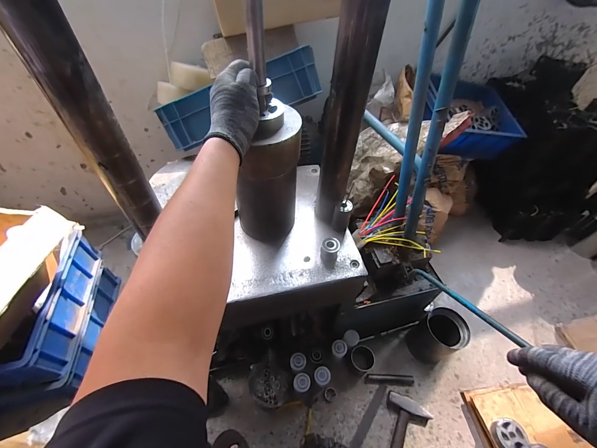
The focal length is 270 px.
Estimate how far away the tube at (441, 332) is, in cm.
83.3
